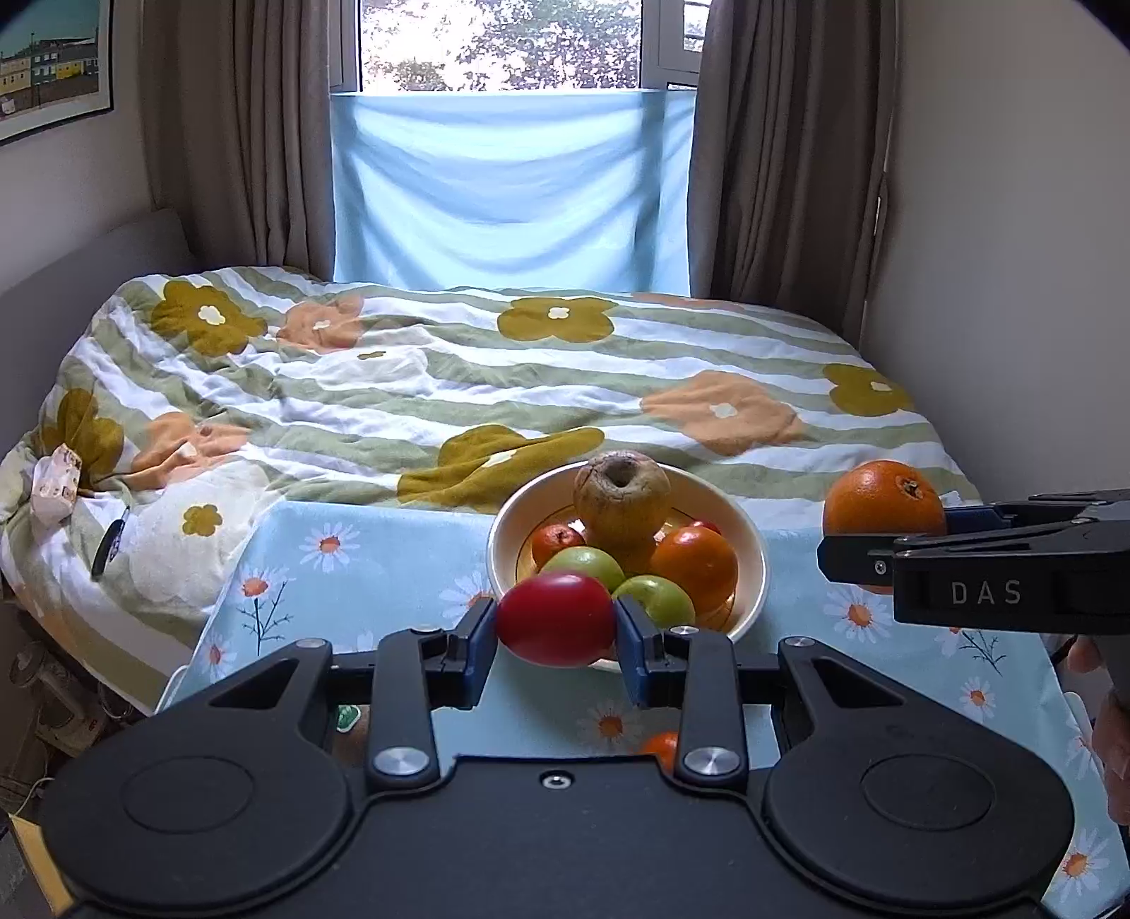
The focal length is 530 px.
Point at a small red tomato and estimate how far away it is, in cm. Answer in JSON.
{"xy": [555, 537], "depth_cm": 36.5}
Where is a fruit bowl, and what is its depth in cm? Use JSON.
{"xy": [543, 502], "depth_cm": 41.6}
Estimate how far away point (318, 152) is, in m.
1.198
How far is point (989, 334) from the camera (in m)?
0.779
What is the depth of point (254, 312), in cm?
115.1
